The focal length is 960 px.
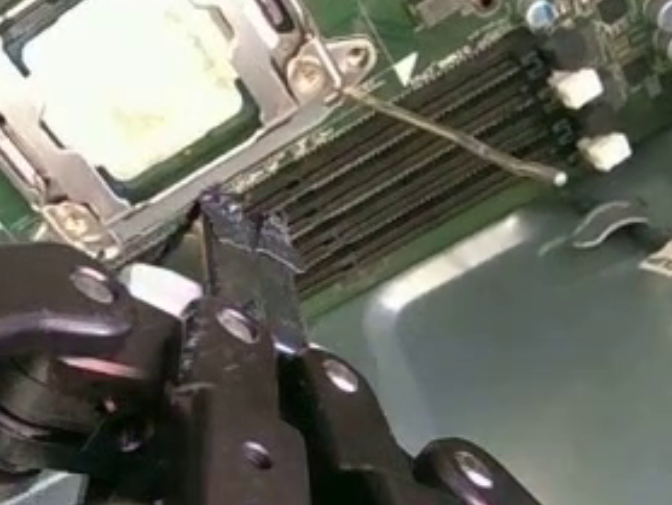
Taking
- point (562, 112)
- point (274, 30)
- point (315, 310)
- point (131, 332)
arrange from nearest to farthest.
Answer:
point (131, 332), point (274, 30), point (562, 112), point (315, 310)

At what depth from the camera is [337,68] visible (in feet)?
0.783

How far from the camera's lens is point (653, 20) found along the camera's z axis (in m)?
0.247

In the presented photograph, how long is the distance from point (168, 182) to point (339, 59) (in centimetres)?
5.2

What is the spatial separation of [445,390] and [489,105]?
7.2 centimetres

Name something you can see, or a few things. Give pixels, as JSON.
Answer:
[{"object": "thin wire locking lever", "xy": [453, 136]}]

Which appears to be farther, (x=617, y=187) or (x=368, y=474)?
(x=617, y=187)

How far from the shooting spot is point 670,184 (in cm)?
25.6

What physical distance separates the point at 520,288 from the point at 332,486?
161mm

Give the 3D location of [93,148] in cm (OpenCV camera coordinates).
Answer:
(-5.9, -2.6, 23.1)

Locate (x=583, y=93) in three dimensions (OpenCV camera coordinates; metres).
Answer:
(0.056, -0.036, 0.238)

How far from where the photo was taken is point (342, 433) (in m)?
0.114

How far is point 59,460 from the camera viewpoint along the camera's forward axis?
4.10 inches

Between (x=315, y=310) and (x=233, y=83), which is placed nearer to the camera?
(x=233, y=83)

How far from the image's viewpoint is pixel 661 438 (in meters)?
0.206

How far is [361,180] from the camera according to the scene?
256 millimetres

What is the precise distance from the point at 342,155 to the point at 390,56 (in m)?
0.027

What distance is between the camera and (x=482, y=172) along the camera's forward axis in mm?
263
